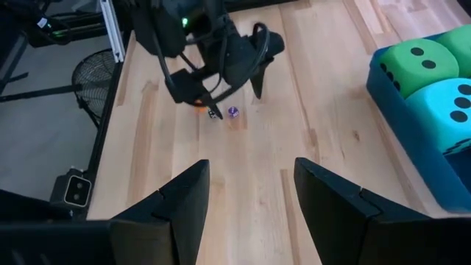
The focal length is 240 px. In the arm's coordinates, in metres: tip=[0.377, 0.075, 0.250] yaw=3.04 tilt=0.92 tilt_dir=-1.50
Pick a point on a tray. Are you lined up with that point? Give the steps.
Tray: at (397, 96)
Where the gripper would land if it went straight down: (282, 239)
Gap right in the image ≈ 0.181 m
Gap up in the image ≈ 0.176 m
Image right, in the arm's axes = (cos(yaw), sin(yaw)) = (cos(3.04), sin(3.04)) = (-0.995, 0.101)
Image up, in the arm's axes = (-sin(yaw), cos(yaw)) = (-0.101, -0.995)
Move = gap right · image right + gap up · image up = 0.181 · (-0.995, 0.101) + 0.176 · (-0.101, -0.995) = (-0.198, -0.157) m
New position = tip + move = (0.377, 0.075) + (-0.198, -0.157) = (0.179, -0.082) m
Distance to move = √((-0.198)² + (-0.157)²) = 0.253 m
Lined up (within 0.02 m)? 0.253 ≥ 0.02, so no
